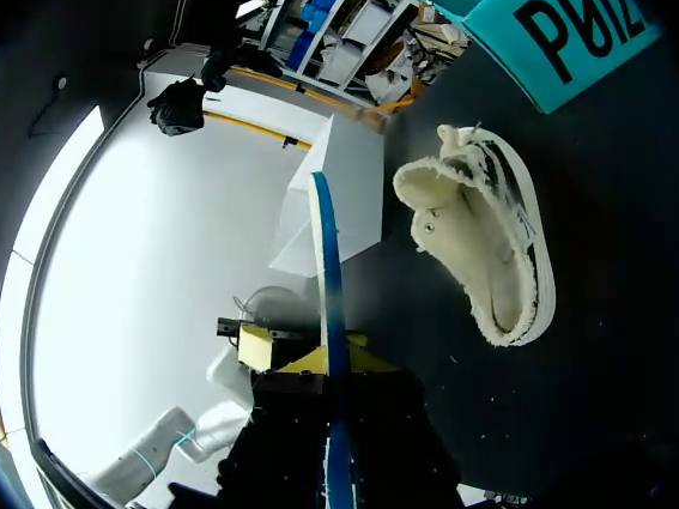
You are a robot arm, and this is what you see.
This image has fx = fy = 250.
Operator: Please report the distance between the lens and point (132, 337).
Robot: That's 1111 millimeters.
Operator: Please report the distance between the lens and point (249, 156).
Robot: That's 1728 millimeters.
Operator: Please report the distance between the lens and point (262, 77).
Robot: That's 1590 millimeters.
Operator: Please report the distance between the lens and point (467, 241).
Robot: That's 213 millimeters.
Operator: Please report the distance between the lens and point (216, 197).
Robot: That's 1566 millimeters.
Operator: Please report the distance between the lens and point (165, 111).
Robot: That's 1067 millimeters.
